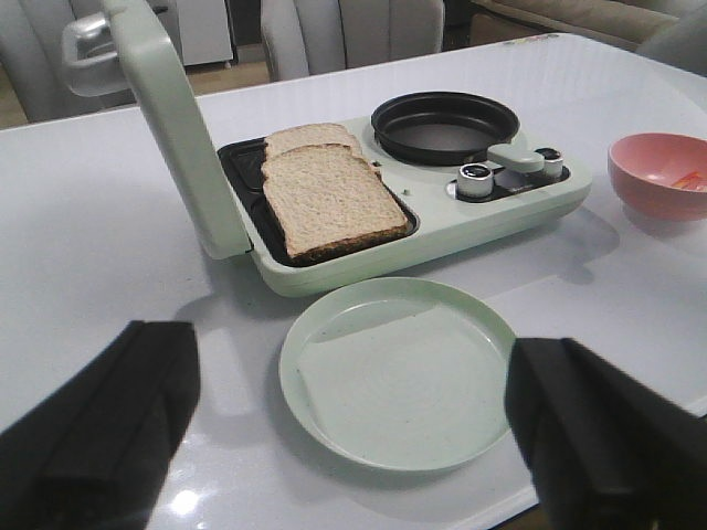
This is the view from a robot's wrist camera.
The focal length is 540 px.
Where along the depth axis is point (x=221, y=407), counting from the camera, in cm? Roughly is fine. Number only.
40
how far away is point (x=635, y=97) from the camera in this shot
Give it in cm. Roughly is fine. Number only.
86
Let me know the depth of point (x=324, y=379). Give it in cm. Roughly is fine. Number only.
41
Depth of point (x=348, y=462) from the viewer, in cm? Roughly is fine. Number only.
36
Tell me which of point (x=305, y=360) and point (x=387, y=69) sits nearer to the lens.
point (x=305, y=360)
